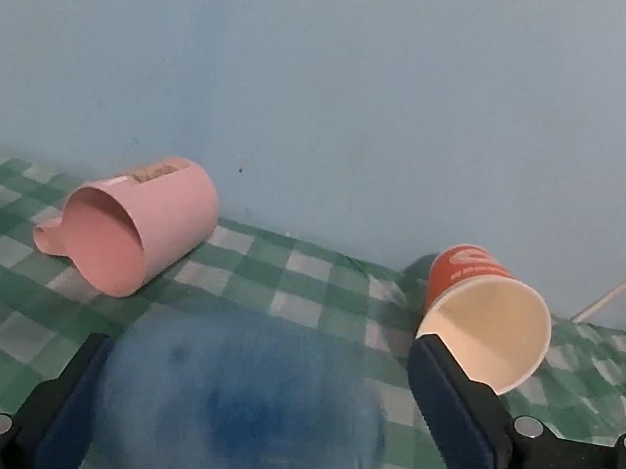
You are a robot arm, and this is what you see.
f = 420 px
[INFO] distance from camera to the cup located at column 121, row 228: 30 centimeters.
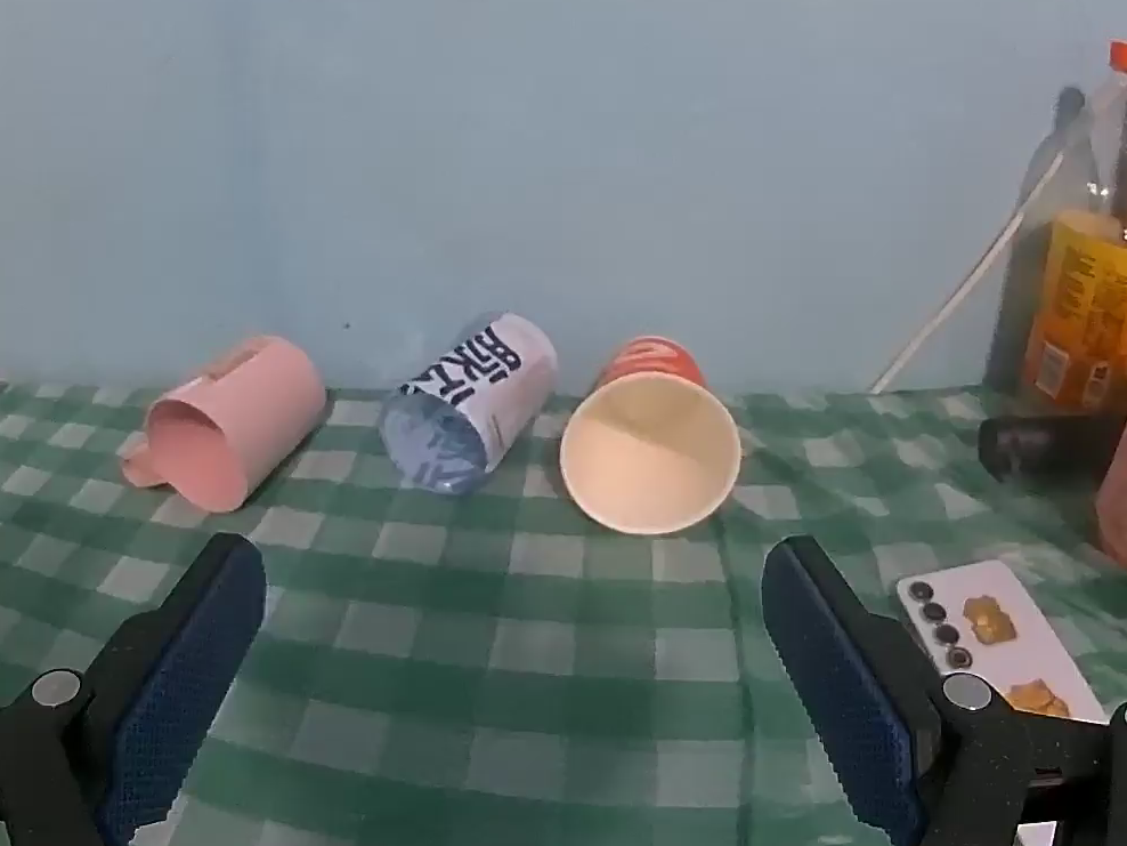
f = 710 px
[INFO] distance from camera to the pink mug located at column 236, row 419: 35 centimeters.
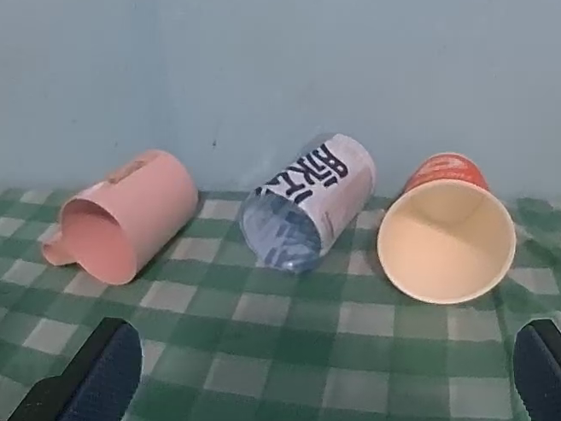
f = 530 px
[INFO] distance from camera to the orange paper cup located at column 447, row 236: 37 centimeters.
